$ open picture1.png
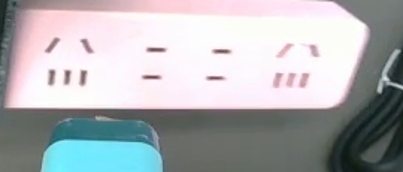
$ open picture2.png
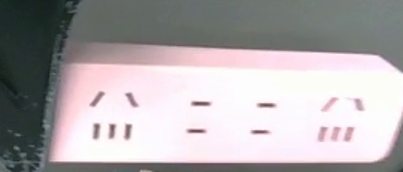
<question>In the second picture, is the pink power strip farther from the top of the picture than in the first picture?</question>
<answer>yes</answer>
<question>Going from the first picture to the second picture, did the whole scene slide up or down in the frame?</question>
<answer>down</answer>
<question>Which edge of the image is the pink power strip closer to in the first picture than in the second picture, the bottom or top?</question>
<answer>top</answer>
